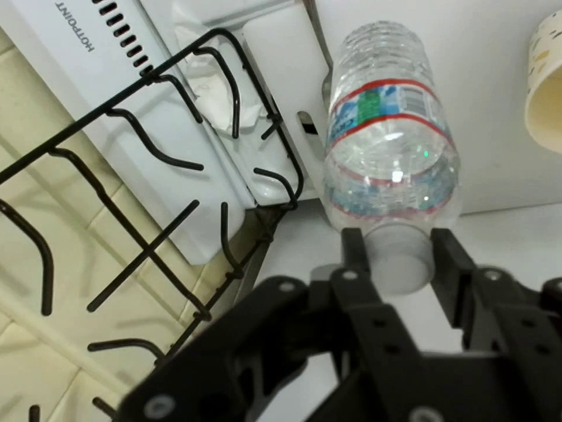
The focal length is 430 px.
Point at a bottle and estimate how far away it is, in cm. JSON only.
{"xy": [392, 157], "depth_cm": 18.0}
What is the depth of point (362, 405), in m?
0.082
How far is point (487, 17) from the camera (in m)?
0.380
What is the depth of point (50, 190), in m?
0.415
